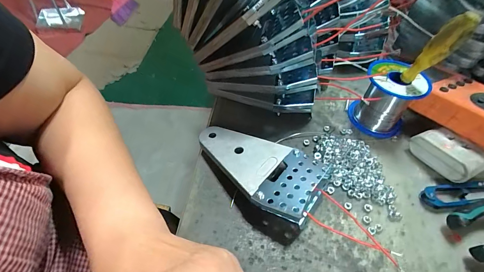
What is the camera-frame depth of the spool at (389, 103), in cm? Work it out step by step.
Edge pixels: (406, 63), (369, 135)
True size across the view ≈ 9.3 cm
Apparent size = √((406 − 369)² + (135 − 63)²) = 81 px
Focal length ≈ 270 px
Distance = focal length × true size / apparent size = 270 × 9.3 / 81 = 31.0 cm
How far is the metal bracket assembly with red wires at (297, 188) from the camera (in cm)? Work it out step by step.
Edge pixels: (200, 149), (392, 256)
True size across the view ≈ 20.0 cm
Apparent size = √((392 − 200)² + (256 − 149)²) = 220 px
Distance = focal length × true size / apparent size = 270 × 20.0 / 220 = 24.5 cm
